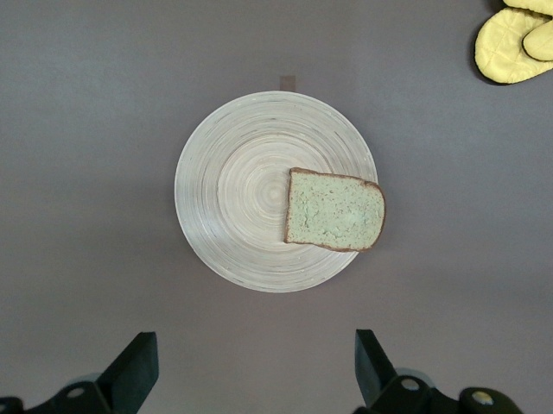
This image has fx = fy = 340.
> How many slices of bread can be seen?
There is one slice of bread.
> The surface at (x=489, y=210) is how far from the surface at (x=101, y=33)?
Looks like 26 in.
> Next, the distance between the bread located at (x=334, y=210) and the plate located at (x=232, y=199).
I get 6 in.
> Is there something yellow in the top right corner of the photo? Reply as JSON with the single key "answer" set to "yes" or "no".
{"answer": "yes"}
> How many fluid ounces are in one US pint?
There are 16 US fluid ounces in one US pint.
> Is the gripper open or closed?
The gripper is open.
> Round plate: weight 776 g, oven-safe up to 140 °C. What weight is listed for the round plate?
776 g
